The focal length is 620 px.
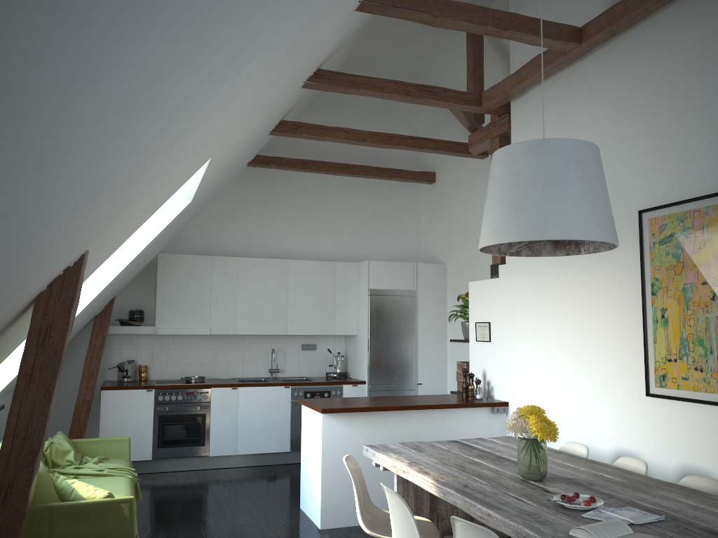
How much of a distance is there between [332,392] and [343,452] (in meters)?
2.35

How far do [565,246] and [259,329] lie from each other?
454 cm

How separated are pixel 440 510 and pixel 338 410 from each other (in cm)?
120

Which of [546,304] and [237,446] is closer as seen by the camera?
[546,304]

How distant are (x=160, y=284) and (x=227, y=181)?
4.55ft

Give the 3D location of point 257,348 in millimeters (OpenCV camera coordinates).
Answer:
(-1260, 990, 7734)

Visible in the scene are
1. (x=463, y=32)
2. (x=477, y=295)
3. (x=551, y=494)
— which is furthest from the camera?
(x=463, y=32)

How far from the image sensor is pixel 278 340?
25.7 feet

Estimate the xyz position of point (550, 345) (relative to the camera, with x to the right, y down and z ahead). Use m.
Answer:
(1.50, 0.59, 4.85)

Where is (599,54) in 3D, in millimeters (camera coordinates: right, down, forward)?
(1724, -1538, 4465)

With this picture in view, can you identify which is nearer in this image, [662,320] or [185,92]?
[185,92]

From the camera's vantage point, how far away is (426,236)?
849 cm

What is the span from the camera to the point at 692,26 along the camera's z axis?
3.71m

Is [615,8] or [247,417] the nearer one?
[615,8]

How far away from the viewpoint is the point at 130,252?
5.00 m

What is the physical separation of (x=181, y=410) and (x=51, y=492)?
128 inches

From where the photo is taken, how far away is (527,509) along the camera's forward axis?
8.54ft

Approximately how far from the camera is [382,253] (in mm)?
8422

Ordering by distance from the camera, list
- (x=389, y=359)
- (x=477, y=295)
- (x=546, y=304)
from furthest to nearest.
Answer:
(x=389, y=359) > (x=477, y=295) > (x=546, y=304)

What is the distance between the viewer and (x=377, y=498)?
493 cm

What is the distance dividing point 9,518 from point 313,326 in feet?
16.8

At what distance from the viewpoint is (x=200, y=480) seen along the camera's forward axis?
6.24m

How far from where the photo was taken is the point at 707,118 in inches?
141
